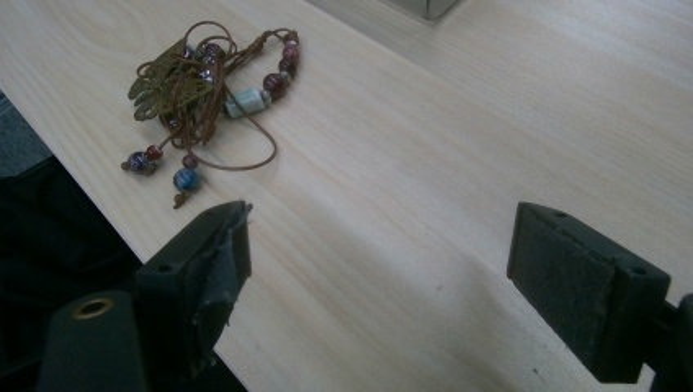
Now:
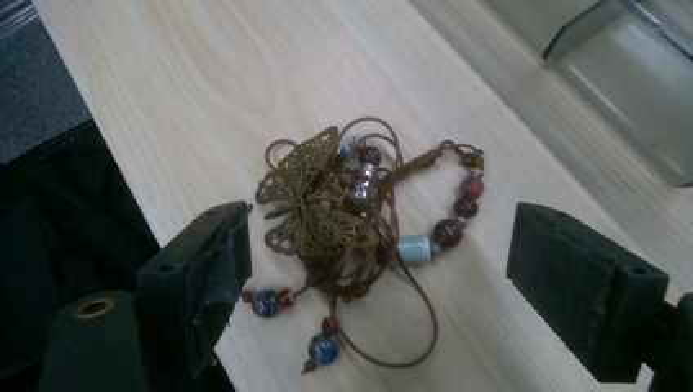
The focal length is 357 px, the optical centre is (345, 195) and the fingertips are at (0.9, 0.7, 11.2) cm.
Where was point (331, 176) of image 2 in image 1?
[181, 62]
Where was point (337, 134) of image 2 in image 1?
[184, 38]
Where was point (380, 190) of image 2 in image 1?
[222, 68]
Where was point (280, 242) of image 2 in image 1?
[144, 112]
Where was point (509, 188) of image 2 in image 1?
[321, 53]
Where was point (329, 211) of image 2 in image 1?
[180, 83]
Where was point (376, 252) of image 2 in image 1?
[214, 95]
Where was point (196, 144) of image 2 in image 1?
[84, 82]
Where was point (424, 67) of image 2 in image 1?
out of view
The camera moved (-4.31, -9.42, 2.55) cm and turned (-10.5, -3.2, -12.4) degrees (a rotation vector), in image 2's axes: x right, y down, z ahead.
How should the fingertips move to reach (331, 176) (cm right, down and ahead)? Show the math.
In image 1: (181, 62)
Lens distortion: small
Corrected for the turn = (181, 62) rotated by (10.5, 3.2, 12.4) degrees = (231, -48)
Parallax in y = -48 - 176 = -224 px
Pixels from centre = -48 - 195 = -243 px
Depth = (focal length * move down - pixels from centre * move ahead) / parallax = (357 * (-9.42) - (-243) * 2.55) / (-224) = (-3362.94 - (-619.65)) / (-224) = -2743.29 / (-224) = 12.2 cm
Right of the camera = (x - centre x) * depth / focal length = (331 - 345) * 12.2 / 357 = -0.5 cm
Down from the camera = (y - centre y) * depth / focal length = (176 - 195) * 12.2 / 357 = -0.6 cm
From the fingertips = (right, down, depth) - fingertips = (-0.5, -0.6, 12.2) - (0.9, 0.7, 11.2) = (-1.4, -1.3, 1.0) cm
Would the fingertips close on that exact spot? maybe
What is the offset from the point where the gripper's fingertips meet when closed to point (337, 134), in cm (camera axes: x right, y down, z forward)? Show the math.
In image 1: (184, 38)
Lens distortion: small
Corrected for the turn = (184, 38) rotated by (10.5, 3.2, 12.4) degrees = (238, -76)
Parallax in y = -76 - 134 = -210 px
Pixels from centre = -76 - 195 = -271 px
Depth = (focal length * move down - pixels from centre * move ahead) / parallax = (357 * (-9.42) - (-271) * 2.55) / (-210) = (-3362.94 - (-691.05)) / (-210) = -2671.89 / (-210) = 12.7 cm
Right of the camera = (x - centre x) * depth / focal length = (337 - 345) * 12.7 / 357 = -0.3 cm
Down from the camera = (y - centre y) * depth / focal length = (134 - 195) * 12.7 / 357 = -2.2 cm
From the fingertips = (right, down, depth) - fingertips = (-0.3, -2.2, 12.7) - (0.9, 0.7, 11.2) = (-1.2, -2.9, 1.5) cm
Would the fingertips close on that exact spot? no
